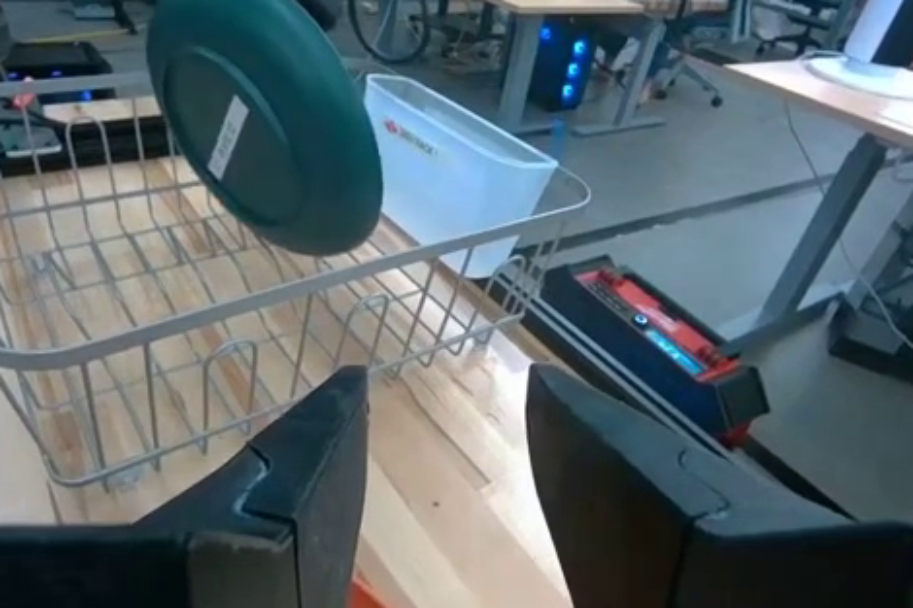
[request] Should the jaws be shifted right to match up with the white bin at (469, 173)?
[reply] yes
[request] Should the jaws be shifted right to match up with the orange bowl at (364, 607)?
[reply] no
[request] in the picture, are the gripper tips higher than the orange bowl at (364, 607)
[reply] yes
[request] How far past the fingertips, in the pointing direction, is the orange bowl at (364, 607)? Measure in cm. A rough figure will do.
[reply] 11
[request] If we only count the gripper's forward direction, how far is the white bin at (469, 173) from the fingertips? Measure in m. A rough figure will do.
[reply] 0.36
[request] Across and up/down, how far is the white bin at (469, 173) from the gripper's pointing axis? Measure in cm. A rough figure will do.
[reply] right 3 / down 3
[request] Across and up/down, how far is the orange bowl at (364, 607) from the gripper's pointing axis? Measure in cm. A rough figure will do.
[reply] left 3 / down 18
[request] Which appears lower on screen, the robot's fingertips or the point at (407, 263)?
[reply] the robot's fingertips
